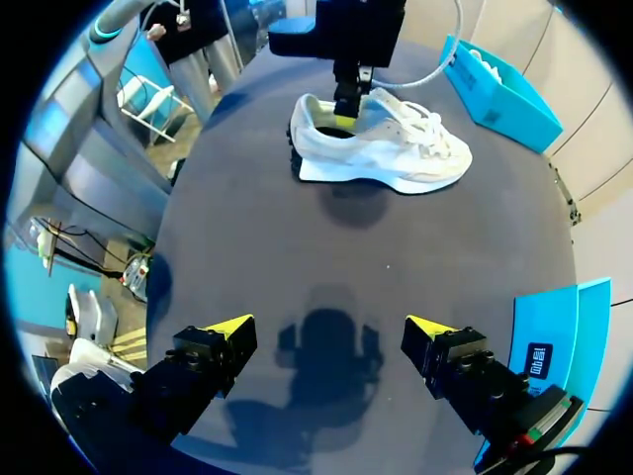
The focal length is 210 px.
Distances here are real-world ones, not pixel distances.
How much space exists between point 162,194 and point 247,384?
66.6 cm

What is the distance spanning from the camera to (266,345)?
0.243m

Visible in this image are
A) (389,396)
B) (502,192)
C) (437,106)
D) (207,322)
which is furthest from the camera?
(437,106)

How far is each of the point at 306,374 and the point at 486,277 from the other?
302mm

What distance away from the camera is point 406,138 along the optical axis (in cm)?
21.3

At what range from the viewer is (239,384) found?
0.739 feet

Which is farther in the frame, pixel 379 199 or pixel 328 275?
pixel 379 199

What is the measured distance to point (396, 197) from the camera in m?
0.298

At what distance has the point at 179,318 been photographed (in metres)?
0.250

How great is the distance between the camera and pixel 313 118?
248 mm

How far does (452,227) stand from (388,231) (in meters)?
0.109

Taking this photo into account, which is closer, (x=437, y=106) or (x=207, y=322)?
(x=207, y=322)

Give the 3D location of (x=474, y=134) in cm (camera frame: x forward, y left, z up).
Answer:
(34.5, -32.9, 25.1)

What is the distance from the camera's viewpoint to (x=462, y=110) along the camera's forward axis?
1.215 feet

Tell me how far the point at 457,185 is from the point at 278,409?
45.0cm

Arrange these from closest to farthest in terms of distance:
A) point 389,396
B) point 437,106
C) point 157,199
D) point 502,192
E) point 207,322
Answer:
point 389,396 → point 207,322 → point 502,192 → point 437,106 → point 157,199

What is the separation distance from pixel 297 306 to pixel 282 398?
0.449ft

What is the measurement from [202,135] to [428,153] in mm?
453

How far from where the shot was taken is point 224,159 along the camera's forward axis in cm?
32.9

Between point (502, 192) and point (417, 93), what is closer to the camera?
point (502, 192)

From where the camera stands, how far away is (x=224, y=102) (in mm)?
389

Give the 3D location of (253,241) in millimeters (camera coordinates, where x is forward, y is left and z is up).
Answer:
(283, 110, 2)

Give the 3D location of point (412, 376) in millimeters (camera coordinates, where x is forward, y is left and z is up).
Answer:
(226, -112, -181)
